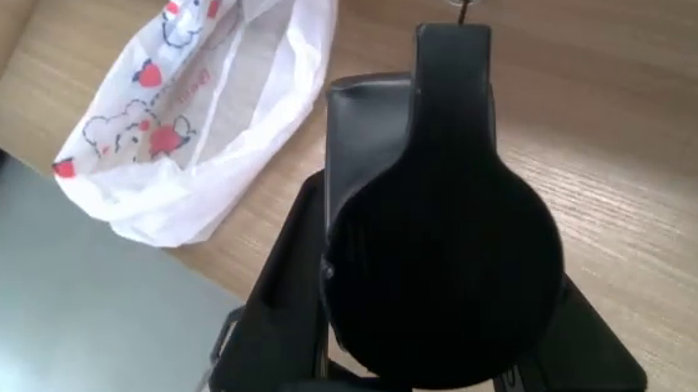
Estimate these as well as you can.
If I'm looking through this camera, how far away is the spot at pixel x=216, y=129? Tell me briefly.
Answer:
I'd say 0.471 m.
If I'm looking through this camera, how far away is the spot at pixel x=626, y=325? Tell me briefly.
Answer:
I'd say 0.316 m.
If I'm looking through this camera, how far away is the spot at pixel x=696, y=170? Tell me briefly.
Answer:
I'd say 0.321 m.
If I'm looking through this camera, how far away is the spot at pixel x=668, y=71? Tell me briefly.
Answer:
I'd say 0.340 m.
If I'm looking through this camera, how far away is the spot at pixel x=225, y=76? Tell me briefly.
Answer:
I'd say 0.478 m.
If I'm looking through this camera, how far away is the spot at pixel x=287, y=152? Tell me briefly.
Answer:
I'd say 0.440 m.
